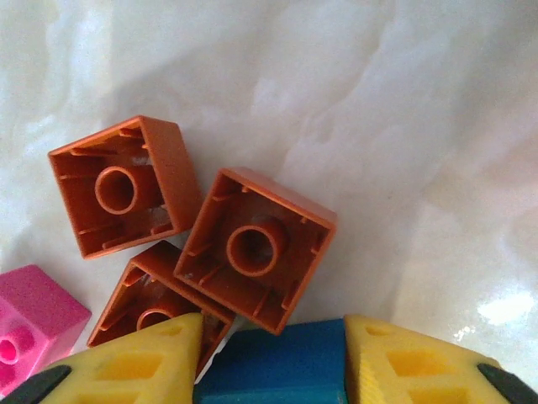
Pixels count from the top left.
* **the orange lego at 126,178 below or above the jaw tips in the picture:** Above.
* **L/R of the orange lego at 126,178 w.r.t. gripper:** Left.
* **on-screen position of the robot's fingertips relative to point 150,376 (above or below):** Above.
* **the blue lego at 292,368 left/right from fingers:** Right 0.5 centimeters.
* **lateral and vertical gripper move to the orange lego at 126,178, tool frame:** Left 4.2 centimeters / up 3.7 centimeters.
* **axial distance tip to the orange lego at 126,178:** 2.2 centimeters.
